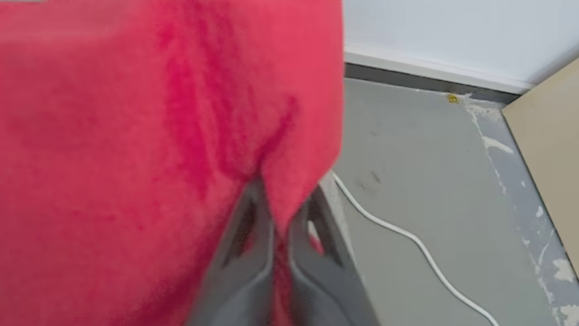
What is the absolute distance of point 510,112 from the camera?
90.8 centimetres

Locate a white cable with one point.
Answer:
(458, 294)

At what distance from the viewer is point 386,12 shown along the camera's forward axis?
2.222 feet

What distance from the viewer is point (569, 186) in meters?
0.805

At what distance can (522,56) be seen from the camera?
798mm

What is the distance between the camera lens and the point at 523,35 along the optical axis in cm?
75.2

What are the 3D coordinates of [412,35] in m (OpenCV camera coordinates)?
(0.182, -0.188, 0.727)

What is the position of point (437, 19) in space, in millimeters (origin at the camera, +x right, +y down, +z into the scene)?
(212, -205, 703)

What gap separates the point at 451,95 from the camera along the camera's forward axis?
0.885 meters

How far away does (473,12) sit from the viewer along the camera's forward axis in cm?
69.7

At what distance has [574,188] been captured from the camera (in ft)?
2.622
